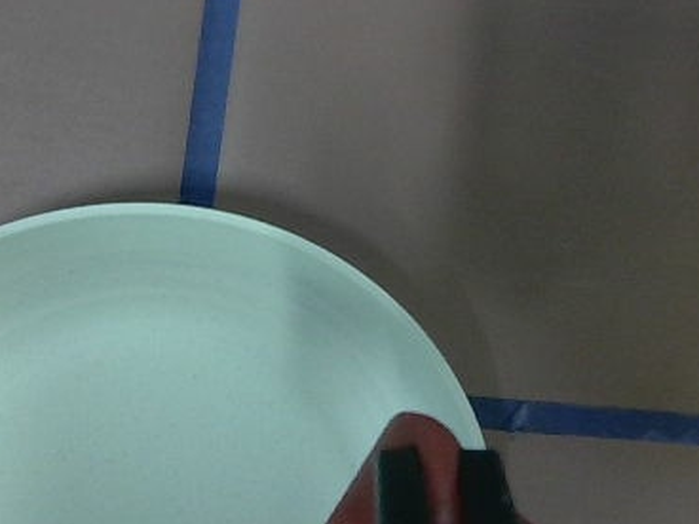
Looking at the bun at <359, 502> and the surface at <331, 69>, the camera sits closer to the bun at <359, 502>.
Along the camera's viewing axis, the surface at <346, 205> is 276 mm out.
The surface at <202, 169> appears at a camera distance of 268 mm.
